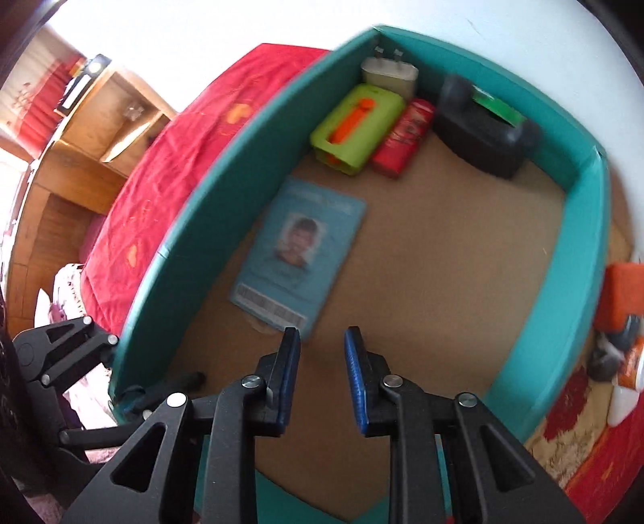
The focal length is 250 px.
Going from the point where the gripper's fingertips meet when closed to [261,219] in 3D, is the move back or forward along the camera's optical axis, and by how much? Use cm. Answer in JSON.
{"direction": "forward", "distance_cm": 2.4}

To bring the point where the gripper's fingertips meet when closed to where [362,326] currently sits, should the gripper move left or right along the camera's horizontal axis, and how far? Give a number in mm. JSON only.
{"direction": "right", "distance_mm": 22}

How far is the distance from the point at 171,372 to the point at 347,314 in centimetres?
12.8

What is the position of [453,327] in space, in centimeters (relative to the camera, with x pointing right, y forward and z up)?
(7.7, 12.7, -3.3)

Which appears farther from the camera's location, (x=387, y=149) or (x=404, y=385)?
(x=387, y=149)

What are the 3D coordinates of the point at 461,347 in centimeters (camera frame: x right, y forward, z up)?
(8.2, 12.4, -4.5)

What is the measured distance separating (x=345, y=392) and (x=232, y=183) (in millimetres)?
130

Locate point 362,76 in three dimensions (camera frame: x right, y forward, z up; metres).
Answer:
(0.030, 0.141, 0.144)

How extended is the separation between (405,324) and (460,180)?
0.099 meters

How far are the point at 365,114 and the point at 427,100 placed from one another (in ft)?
0.197

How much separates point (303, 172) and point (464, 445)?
0.535ft

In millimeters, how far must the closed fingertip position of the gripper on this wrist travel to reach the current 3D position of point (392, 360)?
42

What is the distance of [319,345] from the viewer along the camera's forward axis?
0.137 m

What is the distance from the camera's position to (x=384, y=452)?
4.70 inches

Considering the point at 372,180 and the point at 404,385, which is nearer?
the point at 404,385

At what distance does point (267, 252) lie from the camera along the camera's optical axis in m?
0.148

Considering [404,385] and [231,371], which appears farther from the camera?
[231,371]

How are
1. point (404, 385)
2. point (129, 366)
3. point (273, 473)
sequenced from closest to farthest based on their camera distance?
point (404, 385)
point (129, 366)
point (273, 473)

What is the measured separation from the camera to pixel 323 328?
5.38 inches

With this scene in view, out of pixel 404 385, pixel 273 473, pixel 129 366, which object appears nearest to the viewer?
pixel 404 385

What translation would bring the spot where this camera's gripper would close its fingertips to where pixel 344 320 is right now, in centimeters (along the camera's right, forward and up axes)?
(1.2, 0.7, 0.9)

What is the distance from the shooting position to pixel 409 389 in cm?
7.3

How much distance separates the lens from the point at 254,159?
0.378 ft

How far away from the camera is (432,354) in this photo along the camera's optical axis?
127 millimetres

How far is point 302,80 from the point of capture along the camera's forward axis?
11.1 centimetres

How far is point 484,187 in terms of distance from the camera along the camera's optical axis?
13.3 centimetres

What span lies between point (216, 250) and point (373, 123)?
4.76 inches
